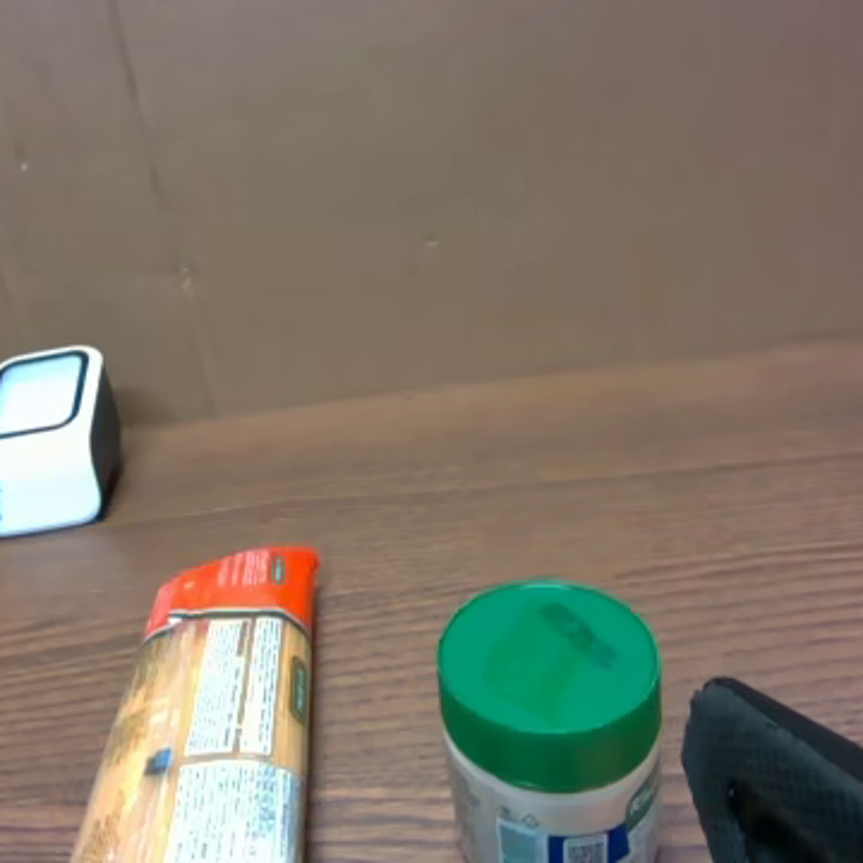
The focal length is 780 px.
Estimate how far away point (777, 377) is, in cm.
54.8
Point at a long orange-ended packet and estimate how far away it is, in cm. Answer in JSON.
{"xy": [204, 765], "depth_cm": 28.1}
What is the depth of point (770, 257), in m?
0.561
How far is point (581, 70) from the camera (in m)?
0.518
